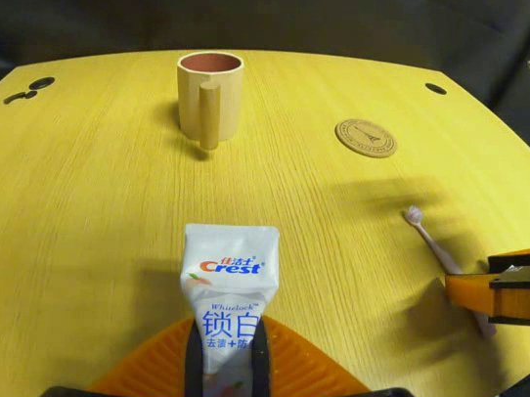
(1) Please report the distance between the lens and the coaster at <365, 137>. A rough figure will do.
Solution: 41 cm
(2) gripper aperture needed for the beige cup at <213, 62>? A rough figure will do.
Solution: 7 cm
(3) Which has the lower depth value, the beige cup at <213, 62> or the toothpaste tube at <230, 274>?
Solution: The toothpaste tube
